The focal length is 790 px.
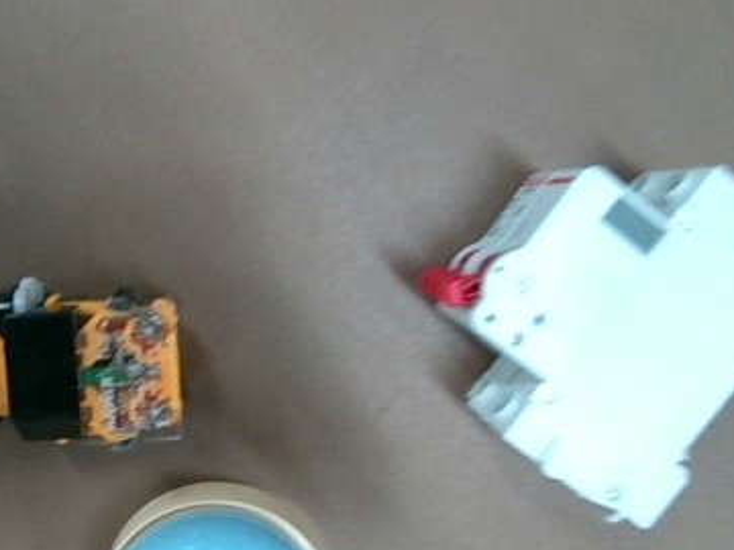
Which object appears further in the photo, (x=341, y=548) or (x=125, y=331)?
(x=341, y=548)

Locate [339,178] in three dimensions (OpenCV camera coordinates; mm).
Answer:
(-8, -25, 209)

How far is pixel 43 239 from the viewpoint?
19.8cm

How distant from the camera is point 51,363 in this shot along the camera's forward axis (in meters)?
0.17

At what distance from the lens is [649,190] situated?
8.02 inches

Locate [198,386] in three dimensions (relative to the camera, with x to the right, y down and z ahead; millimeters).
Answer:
(-45, 30, 207)

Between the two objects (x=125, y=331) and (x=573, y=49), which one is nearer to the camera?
(x=125, y=331)

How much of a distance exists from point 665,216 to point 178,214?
4.58 inches

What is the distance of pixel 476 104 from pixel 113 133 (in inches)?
3.70

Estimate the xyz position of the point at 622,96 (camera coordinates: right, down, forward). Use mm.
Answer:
(66, -46, 218)

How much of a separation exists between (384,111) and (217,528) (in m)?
0.12

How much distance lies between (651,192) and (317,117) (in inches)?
3.31

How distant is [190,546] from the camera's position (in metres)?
0.19

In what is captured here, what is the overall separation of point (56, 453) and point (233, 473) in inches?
1.92

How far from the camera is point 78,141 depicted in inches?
7.79

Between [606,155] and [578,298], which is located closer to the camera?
[578,298]

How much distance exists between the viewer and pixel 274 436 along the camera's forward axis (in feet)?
0.69

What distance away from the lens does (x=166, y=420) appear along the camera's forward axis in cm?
18.1

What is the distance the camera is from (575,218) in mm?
183

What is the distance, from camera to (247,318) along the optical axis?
0.21 metres

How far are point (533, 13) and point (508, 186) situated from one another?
4.4cm
